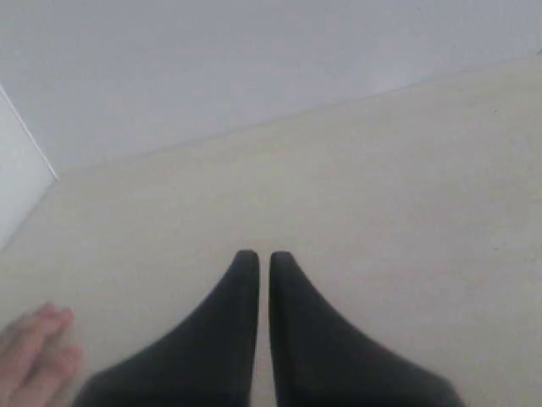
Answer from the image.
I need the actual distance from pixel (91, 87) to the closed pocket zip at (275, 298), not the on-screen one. not in this picture
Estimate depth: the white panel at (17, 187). 0.627 meters
